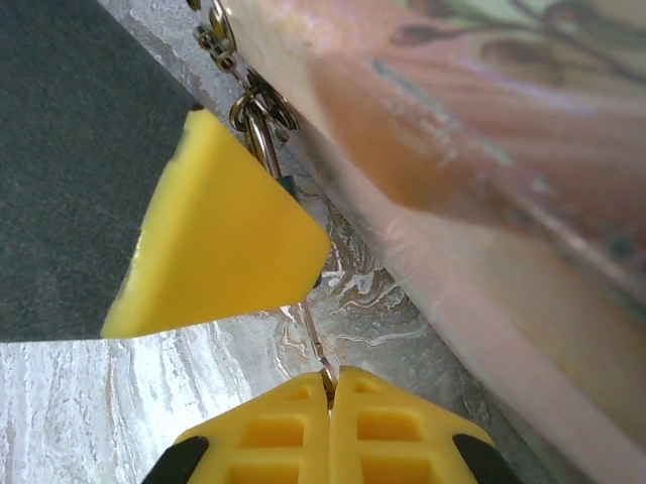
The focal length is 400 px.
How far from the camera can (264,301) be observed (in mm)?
73

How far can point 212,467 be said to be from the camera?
5.6 centimetres

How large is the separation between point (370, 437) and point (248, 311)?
0.107 feet

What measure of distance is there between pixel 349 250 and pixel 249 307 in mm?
85

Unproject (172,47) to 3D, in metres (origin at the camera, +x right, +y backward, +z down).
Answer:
(-0.098, -0.252, -0.126)

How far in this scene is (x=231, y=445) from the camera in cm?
6.2

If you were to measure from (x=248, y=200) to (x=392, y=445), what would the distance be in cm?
4.5

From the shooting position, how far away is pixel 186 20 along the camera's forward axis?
25.9 centimetres

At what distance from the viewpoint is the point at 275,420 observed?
2.81 inches

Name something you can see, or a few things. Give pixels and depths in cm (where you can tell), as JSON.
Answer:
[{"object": "padlock", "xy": [290, 186]}, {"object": "silvery shackle", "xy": [265, 136]}, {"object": "key", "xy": [314, 338], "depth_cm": 14.0}]

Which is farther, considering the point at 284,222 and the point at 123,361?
the point at 123,361

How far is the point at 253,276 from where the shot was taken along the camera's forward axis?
7.0 cm

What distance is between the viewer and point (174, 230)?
5.7 centimetres

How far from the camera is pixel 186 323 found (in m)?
0.06

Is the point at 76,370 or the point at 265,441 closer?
the point at 265,441

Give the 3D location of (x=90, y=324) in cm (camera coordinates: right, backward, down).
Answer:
(-3.3, -5.6, 1.2)

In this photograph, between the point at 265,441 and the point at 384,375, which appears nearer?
the point at 265,441

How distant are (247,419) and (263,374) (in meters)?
0.08
